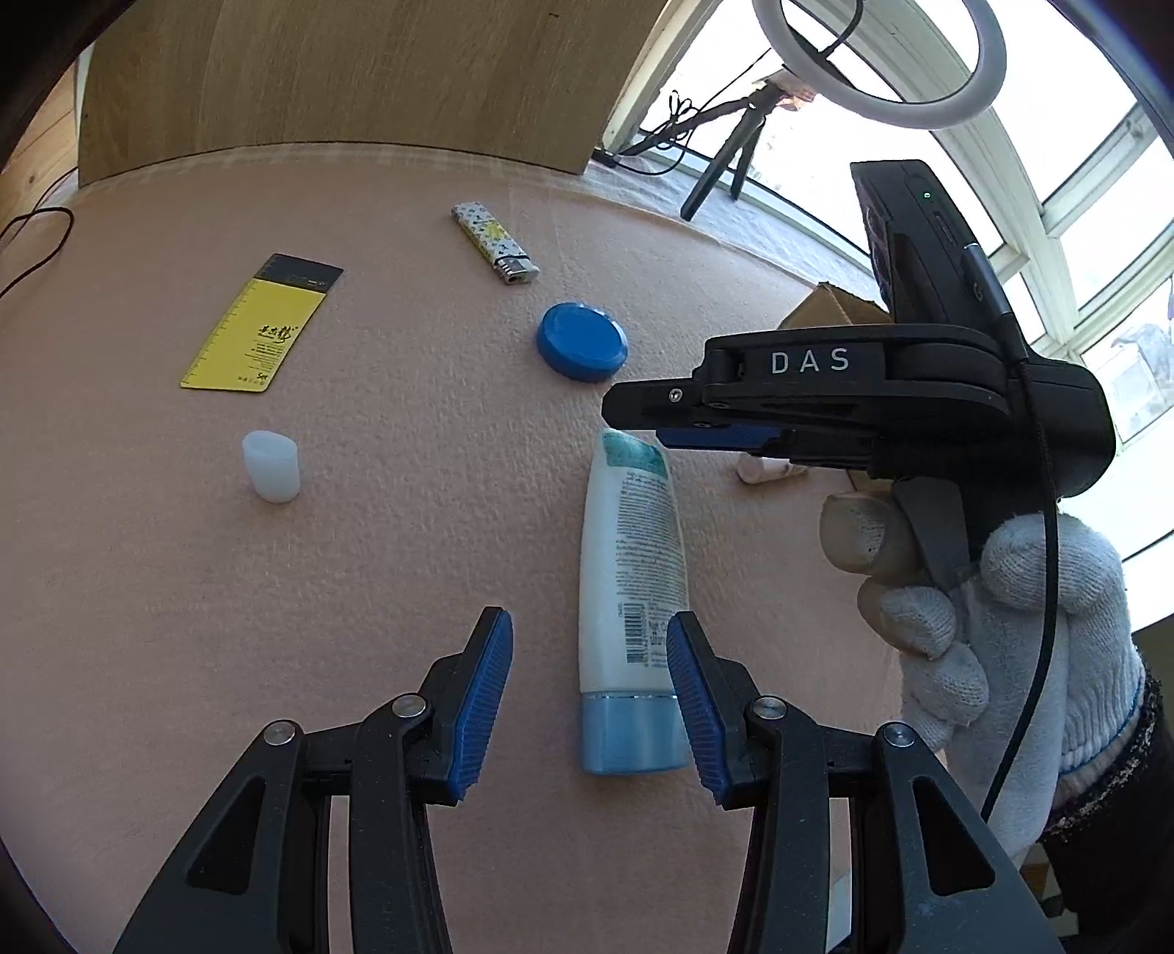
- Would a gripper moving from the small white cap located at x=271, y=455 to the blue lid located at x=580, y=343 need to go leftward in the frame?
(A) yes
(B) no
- B
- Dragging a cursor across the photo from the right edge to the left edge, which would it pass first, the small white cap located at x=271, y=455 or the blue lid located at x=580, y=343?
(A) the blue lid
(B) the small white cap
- A
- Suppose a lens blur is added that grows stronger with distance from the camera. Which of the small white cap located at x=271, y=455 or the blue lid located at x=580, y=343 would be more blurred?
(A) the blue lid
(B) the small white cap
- A
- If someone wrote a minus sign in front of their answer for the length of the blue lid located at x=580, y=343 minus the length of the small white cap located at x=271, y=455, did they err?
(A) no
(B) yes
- B
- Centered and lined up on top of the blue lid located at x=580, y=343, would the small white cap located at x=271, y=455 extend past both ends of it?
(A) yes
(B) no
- B
